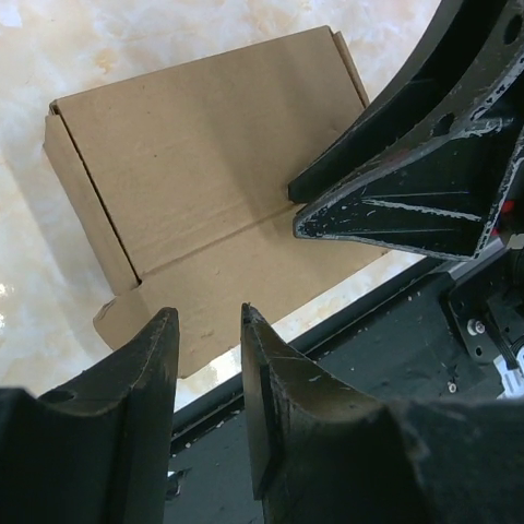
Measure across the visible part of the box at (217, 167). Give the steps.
True span ≈ 12.9 cm
Edges: (189, 63), (256, 305)
Apparent span = √((256 − 189)² + (305 − 63)²) = 251 px
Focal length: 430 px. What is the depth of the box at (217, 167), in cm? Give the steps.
Depth = focal length × true span / apparent span = 430 × 12.9 / 251 = 22.1 cm
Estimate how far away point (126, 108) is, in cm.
20.3
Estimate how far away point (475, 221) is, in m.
0.17
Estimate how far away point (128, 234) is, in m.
0.20
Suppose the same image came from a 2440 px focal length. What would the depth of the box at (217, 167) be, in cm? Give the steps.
Depth = focal length × true span / apparent span = 2440 × 12.9 / 251 = 125.4 cm
